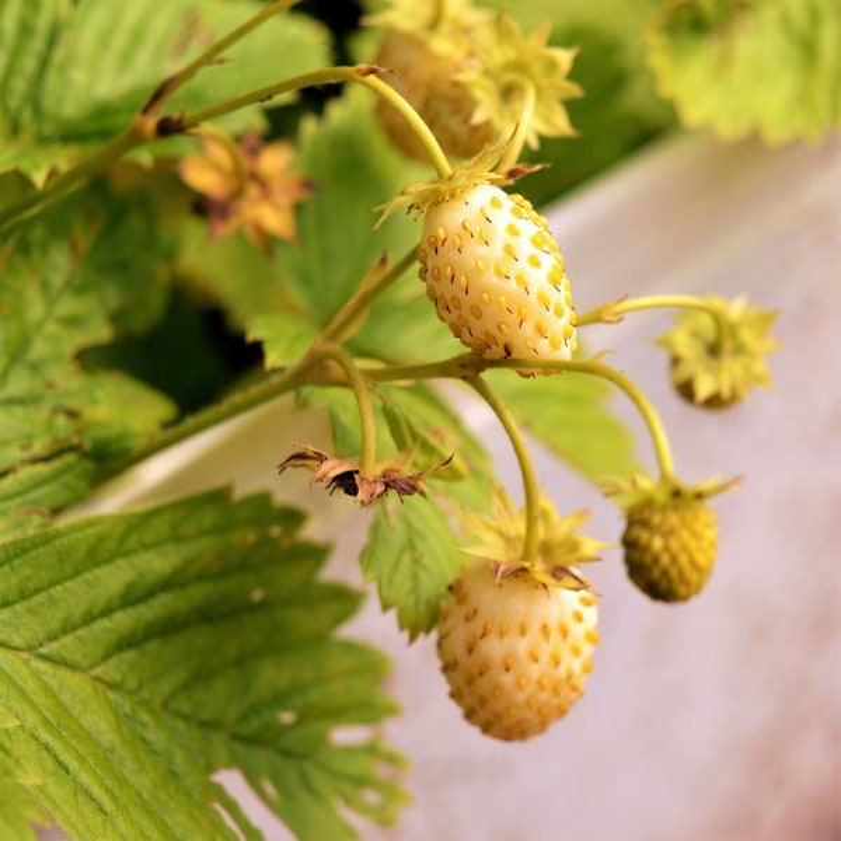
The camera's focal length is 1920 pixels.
What width must the gripper clear to close on the wild strawberry at pixel <519, 623>? Reply in plain English. 1.3 centimetres wide.
How broad is the fruit stalk at pixel <520, 461>? Reply in plain English. Something like 0.1 centimetres.
Looking at this photo, what's the depth of the wild strawberry at pixel <519, 623>? Reply in plain English. Estimated at 15.4 centimetres.
What's the real length of the wild strawberry at pixel <519, 623>, longest dimension? Reply in plain English. close to 2.0 centimetres
